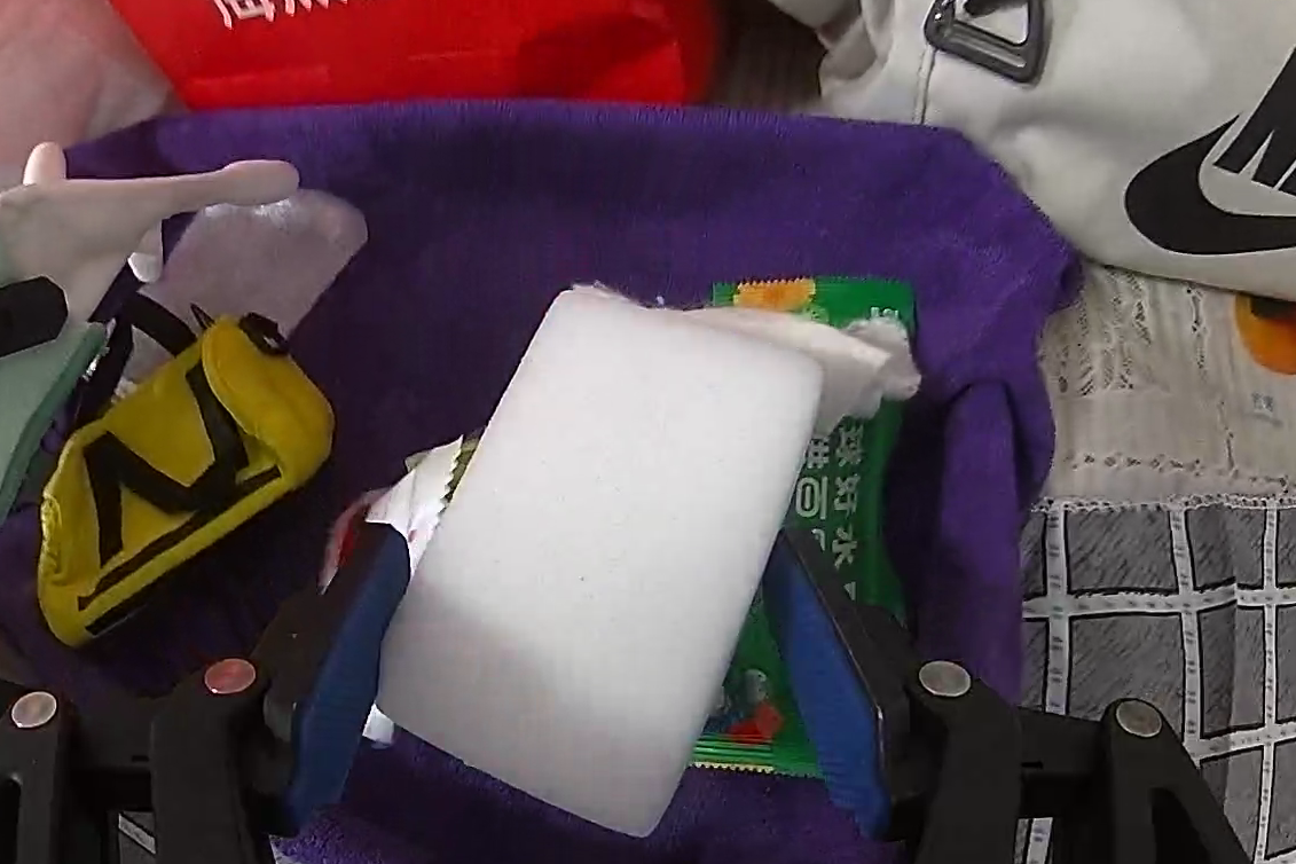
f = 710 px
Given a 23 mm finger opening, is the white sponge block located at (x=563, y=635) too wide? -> yep
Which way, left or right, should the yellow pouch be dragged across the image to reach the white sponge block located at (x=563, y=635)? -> right
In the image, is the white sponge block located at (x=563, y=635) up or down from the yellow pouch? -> down
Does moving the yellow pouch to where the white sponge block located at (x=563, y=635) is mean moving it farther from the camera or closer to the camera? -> closer
